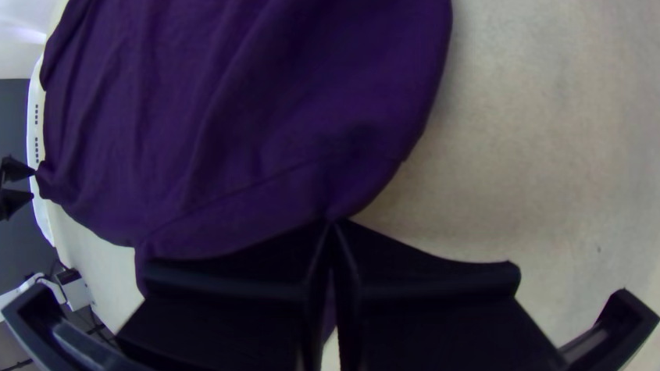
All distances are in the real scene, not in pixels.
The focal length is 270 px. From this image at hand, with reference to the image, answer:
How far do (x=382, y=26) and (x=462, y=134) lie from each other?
0.172 ft

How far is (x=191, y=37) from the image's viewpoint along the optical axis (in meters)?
0.12

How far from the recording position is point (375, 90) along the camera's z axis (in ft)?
0.31

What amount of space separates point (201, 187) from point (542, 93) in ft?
0.55

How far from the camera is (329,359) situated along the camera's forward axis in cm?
13.8

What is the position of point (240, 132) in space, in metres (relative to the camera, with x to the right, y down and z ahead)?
(-0.041, -0.024, 0.118)

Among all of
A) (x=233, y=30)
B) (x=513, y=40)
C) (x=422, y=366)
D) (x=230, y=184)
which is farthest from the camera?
(x=230, y=184)

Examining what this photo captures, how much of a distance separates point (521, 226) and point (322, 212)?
0.286 ft

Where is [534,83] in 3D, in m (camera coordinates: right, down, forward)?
(0.082, -0.038, 0.078)

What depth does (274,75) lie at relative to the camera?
0.345 feet

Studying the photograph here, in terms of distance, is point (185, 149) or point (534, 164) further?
point (185, 149)

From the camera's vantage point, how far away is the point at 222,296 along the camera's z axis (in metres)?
0.04

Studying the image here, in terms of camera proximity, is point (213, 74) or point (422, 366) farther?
point (213, 74)

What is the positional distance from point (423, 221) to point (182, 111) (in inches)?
5.36

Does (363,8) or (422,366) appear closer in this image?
(422,366)

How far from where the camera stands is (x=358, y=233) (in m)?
0.08

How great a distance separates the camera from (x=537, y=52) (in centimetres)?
7.4

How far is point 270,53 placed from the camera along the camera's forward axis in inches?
3.99

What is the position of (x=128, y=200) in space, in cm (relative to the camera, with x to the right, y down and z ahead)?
(-15.9, 1.7, 16.9)

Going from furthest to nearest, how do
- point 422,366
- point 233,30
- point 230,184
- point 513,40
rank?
point 230,184 → point 233,30 → point 513,40 → point 422,366

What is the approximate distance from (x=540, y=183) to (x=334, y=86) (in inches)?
3.74

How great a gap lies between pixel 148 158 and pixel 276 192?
104mm

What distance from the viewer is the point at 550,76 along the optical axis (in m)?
0.07
